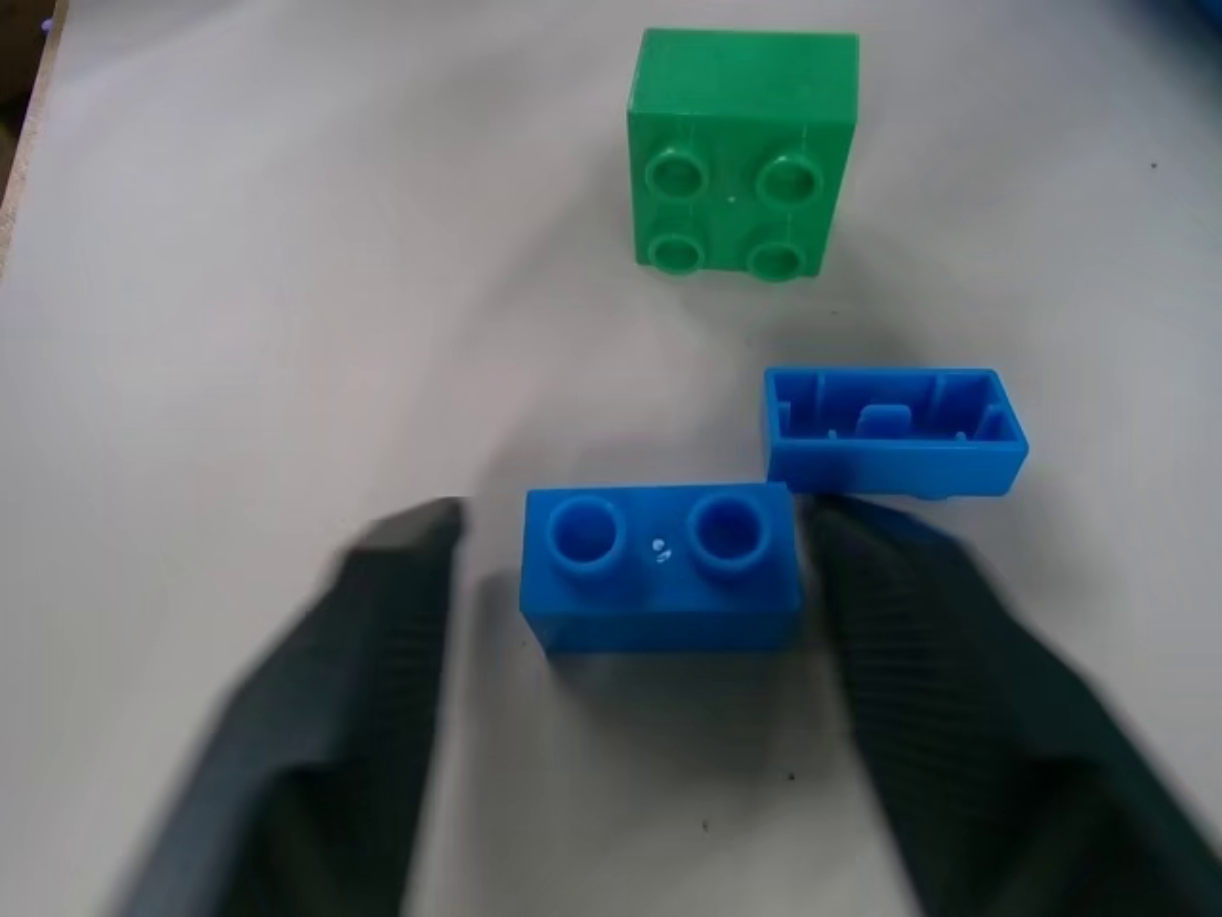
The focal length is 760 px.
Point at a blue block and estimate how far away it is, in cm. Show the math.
Position in the image: (684, 568)
Edge pixels: (521, 570), (796, 566)
Size in the image = √((796 − 521)² + (570 − 566)²) = 275 px
Physical size ≈ 3.1 cm
Distance = focal length × physical size / size in the image = 760 × 3.1 / 275 = 8.6 cm
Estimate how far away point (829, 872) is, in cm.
8.4
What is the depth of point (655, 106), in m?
0.10
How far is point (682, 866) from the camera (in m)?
0.09
